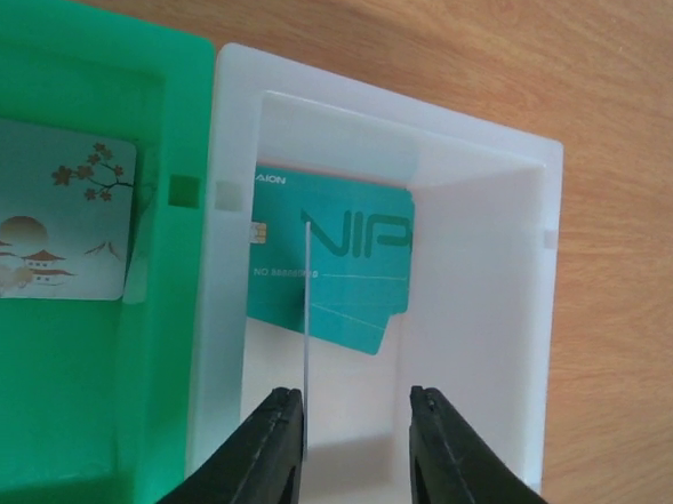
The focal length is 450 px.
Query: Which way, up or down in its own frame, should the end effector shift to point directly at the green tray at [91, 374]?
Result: down
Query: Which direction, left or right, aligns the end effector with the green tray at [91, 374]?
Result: left
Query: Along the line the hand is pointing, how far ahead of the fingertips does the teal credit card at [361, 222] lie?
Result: 11.4 cm
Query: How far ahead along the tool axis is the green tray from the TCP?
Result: 5.1 cm
